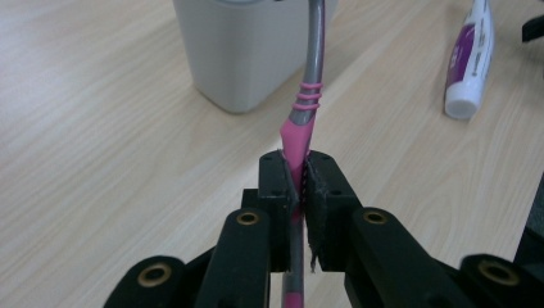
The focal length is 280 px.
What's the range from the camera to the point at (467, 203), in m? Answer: 0.23 m
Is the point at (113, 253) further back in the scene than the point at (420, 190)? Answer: no
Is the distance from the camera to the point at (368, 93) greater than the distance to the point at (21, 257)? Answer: yes
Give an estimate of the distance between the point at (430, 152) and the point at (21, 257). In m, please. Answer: 0.33 m
